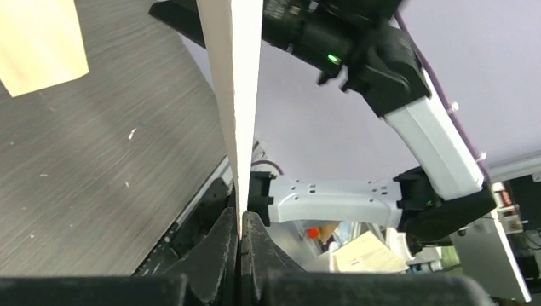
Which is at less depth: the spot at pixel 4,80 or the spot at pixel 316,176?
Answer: The spot at pixel 4,80.
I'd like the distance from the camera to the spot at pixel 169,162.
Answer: 62.9 cm.
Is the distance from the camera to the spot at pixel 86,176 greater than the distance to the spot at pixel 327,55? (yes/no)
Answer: Yes.
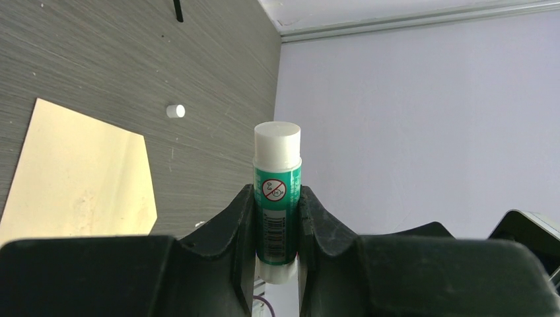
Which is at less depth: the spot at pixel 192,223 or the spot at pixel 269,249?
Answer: The spot at pixel 269,249.
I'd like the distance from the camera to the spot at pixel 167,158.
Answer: 44.7 cm.
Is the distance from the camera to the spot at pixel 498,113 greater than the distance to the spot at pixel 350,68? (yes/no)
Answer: No.
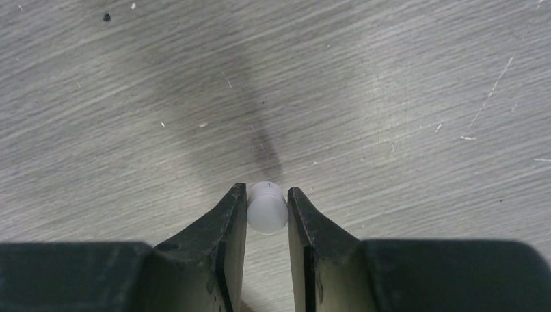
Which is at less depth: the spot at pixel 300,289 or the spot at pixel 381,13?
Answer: The spot at pixel 300,289.
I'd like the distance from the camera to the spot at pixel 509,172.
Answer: 16.8 cm.
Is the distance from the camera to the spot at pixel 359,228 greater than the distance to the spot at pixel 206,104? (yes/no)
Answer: Yes.
